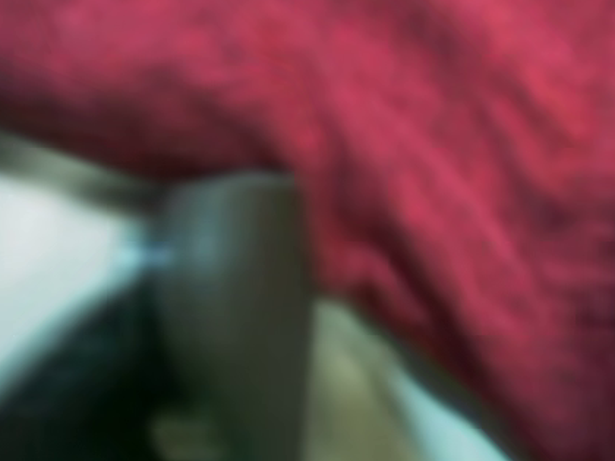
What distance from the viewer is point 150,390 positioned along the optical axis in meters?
0.085

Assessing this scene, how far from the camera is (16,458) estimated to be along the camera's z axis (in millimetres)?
70

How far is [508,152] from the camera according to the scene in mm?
102

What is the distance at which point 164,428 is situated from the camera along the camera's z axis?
0.285 ft

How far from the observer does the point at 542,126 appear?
101 mm
